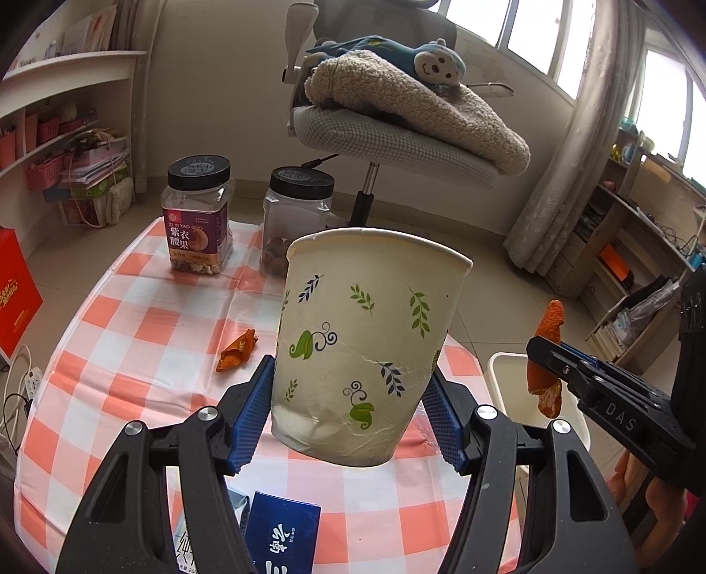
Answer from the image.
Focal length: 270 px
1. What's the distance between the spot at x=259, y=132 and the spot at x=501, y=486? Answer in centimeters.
126.5
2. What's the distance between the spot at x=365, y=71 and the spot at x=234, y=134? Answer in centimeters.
87.2
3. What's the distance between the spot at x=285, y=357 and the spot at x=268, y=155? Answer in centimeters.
120.4
